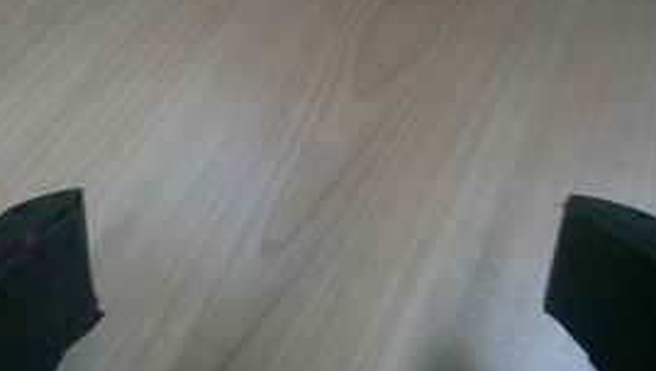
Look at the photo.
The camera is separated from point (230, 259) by 0.13 m.
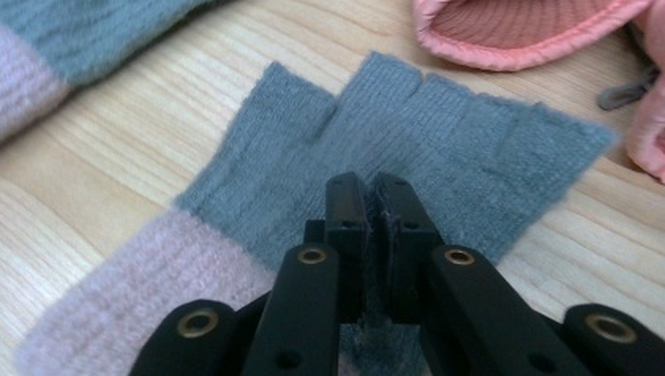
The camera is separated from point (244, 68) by 0.15 m.
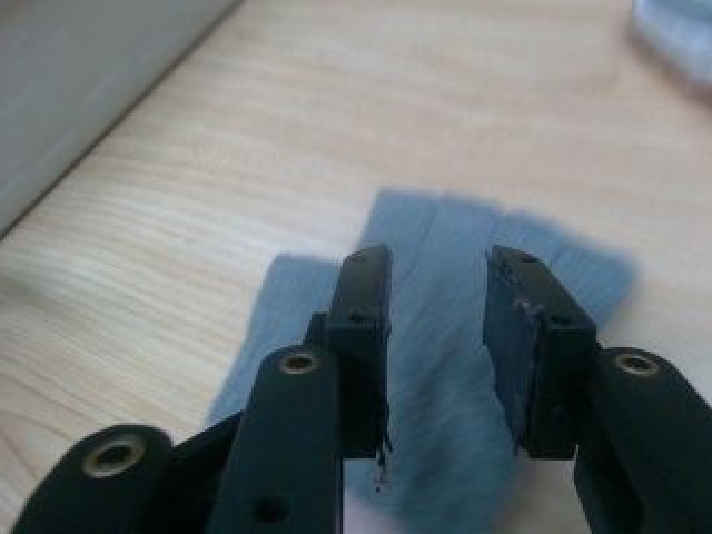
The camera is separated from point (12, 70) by 0.22 m.
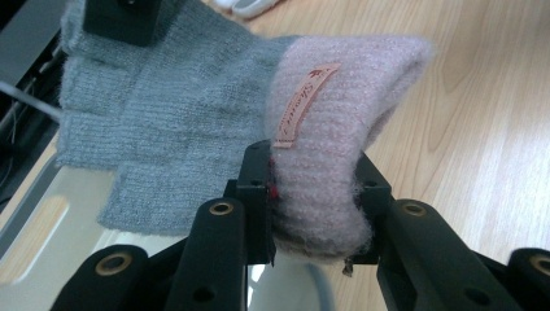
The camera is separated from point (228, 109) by 0.11 m.
